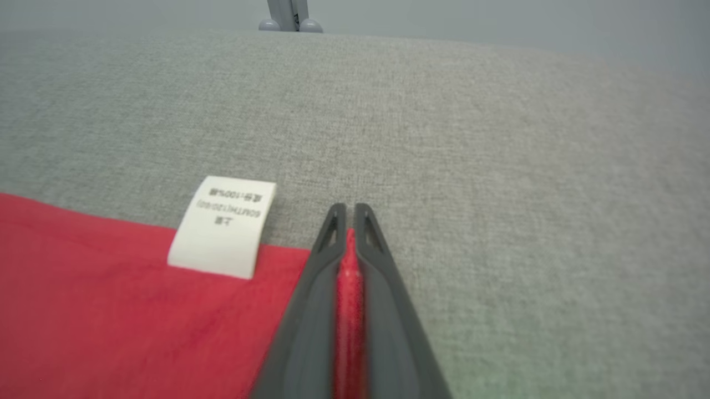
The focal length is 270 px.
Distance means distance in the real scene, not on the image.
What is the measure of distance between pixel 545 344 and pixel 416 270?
0.137 ft

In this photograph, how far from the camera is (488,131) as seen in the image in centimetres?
12.7

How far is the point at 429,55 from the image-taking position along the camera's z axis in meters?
0.171

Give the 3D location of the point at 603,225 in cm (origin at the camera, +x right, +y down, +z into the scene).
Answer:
(9.5, 1.1, 9.9)

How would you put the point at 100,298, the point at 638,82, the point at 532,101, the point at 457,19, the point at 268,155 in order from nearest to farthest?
1. the point at 100,298
2. the point at 268,155
3. the point at 532,101
4. the point at 638,82
5. the point at 457,19

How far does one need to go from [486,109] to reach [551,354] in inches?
4.34

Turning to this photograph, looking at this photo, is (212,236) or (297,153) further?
(297,153)

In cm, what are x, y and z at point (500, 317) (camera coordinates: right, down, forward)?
(4.4, 3.6, 8.0)

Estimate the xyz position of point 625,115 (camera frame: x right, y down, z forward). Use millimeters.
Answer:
(149, -44, 141)

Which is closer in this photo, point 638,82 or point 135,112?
point 135,112

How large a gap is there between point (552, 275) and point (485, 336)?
3.3 centimetres

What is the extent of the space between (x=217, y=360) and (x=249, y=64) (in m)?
0.151

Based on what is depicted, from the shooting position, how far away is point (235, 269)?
0.268ft

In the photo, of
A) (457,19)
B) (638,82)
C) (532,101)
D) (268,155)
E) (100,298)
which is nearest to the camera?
(100,298)

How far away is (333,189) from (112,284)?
0.249ft

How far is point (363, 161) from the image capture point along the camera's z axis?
0.372ft

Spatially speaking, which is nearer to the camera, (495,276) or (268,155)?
(495,276)

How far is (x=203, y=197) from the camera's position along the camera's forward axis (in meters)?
0.085

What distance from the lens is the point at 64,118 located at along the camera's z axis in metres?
0.127

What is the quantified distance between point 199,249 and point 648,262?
15.3 centimetres

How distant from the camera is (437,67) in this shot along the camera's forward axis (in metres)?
0.161

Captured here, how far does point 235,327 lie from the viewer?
0.243 feet

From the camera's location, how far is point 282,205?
0.327 feet
